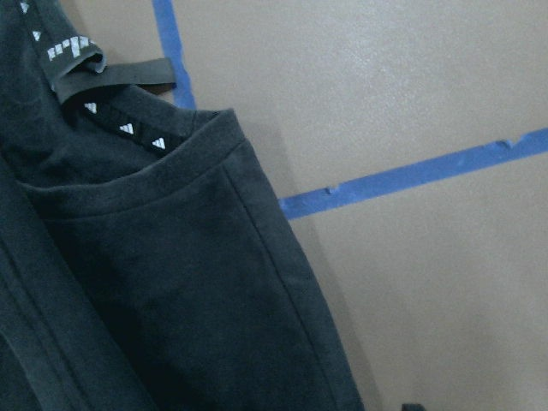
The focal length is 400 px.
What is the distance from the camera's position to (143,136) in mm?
180

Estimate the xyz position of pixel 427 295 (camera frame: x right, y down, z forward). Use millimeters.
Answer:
(61, 36, 157)

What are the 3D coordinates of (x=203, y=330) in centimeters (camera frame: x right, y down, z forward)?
(-2.9, 5.1, 16.0)

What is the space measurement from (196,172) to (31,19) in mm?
130

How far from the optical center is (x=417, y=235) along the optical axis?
0.534 feet

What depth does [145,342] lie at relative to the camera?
16.2cm

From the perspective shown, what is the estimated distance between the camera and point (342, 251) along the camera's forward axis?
16.5 centimetres

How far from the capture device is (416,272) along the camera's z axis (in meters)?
0.16

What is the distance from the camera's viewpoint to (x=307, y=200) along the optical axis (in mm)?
171

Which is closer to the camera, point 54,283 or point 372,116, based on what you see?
point 54,283

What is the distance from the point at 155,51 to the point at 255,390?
6.39 inches

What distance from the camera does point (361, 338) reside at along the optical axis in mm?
157

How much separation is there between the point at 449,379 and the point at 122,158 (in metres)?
0.16

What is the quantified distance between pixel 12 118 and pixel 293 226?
147 millimetres

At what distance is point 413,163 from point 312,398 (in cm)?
10.3

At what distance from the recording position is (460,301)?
0.16 metres

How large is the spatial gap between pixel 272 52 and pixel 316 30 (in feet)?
0.08

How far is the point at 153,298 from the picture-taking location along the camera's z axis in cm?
16.4

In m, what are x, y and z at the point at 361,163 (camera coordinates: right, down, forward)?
(0.038, -0.018, 0.172)

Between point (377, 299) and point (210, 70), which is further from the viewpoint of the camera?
point (210, 70)

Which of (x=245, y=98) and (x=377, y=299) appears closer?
(x=377, y=299)
